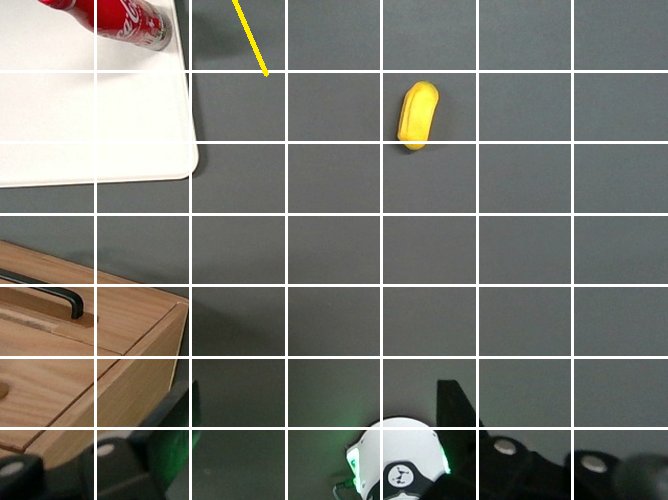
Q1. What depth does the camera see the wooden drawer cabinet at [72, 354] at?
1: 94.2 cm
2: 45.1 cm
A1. 2

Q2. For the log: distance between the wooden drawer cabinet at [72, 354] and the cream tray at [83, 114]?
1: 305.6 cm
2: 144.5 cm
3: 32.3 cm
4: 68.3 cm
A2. 3

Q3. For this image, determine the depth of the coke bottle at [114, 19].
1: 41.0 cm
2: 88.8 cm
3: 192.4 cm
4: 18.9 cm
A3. 1

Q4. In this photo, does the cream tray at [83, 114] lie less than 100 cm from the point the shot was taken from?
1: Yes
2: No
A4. 1

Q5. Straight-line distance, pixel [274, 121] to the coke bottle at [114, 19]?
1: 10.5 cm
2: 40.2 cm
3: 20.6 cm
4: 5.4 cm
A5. 3

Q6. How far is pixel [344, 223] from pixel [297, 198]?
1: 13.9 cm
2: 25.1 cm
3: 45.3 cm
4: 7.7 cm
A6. 4

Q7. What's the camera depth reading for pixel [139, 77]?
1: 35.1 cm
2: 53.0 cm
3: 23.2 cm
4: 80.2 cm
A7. 2

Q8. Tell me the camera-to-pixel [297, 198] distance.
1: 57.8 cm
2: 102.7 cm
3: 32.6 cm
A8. 1

